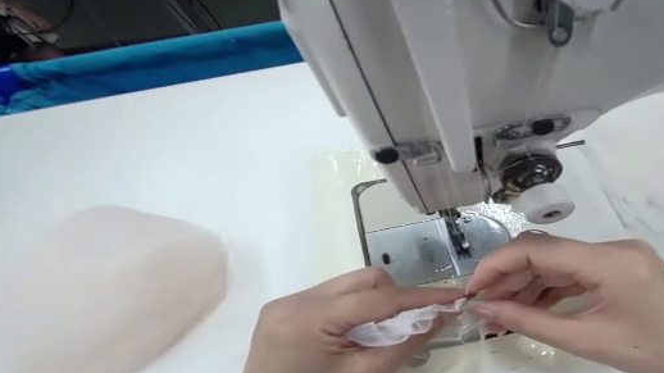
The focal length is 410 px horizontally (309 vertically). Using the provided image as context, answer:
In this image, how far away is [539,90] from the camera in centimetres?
12.4

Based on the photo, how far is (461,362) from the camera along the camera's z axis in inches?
7.99

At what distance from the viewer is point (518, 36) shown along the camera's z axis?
0.369 feet

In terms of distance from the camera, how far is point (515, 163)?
0.493 ft

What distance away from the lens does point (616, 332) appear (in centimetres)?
12.7

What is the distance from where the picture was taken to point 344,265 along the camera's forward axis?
0.954 ft

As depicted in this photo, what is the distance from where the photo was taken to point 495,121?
13.7 centimetres

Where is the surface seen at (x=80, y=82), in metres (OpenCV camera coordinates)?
(-0.281, -0.151, 0.693)

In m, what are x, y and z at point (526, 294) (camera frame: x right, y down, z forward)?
(0.092, 0.068, 0.180)

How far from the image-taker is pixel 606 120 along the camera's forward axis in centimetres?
30.1

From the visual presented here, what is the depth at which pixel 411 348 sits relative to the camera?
0.17 metres
